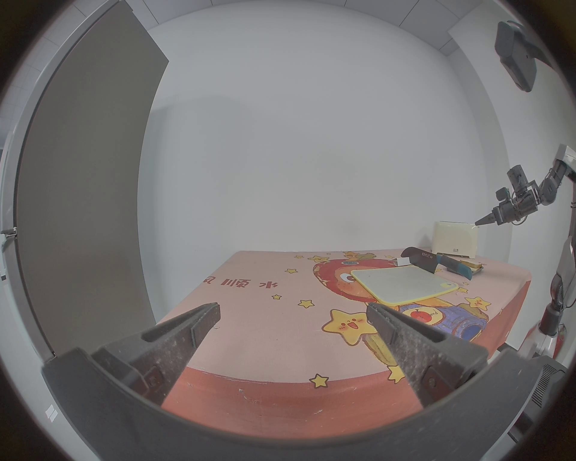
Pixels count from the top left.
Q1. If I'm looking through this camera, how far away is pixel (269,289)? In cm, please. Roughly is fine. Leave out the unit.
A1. 34

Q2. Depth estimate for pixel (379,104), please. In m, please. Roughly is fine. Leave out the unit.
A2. 0.65

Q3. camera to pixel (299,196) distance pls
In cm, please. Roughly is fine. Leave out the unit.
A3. 68

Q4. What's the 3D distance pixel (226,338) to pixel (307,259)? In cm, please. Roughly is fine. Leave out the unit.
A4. 43

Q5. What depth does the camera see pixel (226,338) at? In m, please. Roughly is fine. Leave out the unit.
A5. 0.18

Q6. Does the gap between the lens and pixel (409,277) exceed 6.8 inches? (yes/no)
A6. yes

